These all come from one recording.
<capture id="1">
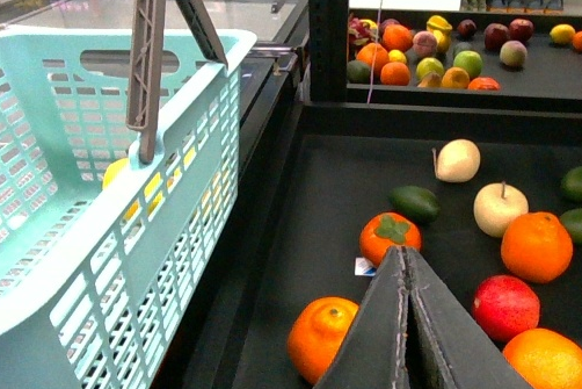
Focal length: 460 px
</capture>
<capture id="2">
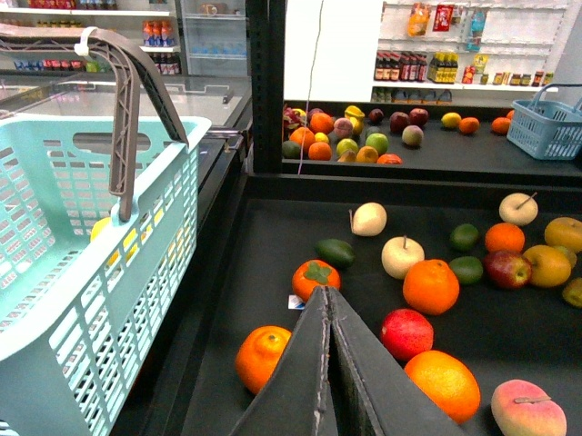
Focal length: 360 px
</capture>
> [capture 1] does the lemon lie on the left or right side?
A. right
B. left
A
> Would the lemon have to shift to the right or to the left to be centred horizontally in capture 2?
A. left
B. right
A
